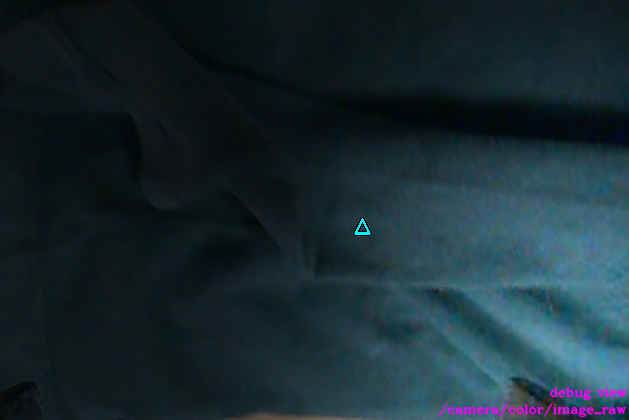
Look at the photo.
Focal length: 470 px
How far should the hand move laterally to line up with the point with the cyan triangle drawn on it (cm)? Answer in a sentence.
To be in line with the point with the cyan triangle drawn on it, the fingertips should slide 2.8cm to the right.

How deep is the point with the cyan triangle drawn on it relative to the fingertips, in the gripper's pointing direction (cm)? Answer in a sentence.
Depth-wise, along the approach, the point with the cyan triangle drawn on it lies in front of the fingers by 6.6cm.

